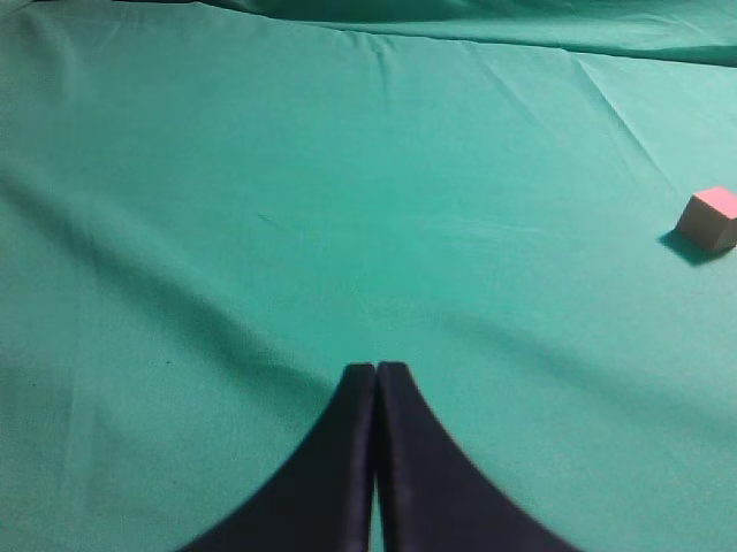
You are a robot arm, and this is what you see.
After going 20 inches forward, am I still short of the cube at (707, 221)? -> no
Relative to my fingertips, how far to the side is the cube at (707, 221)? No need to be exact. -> right: 9 inches
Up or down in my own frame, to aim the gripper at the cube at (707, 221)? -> down
